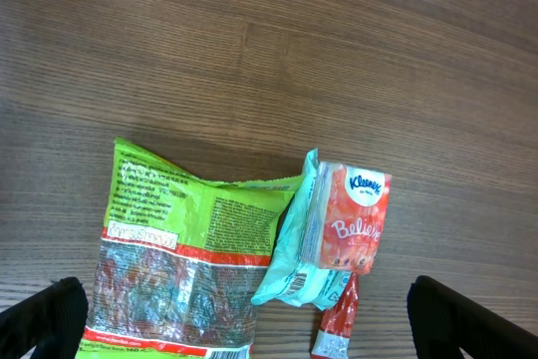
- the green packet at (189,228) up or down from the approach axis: down
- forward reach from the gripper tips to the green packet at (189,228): 121 millimetres
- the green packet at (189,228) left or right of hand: left
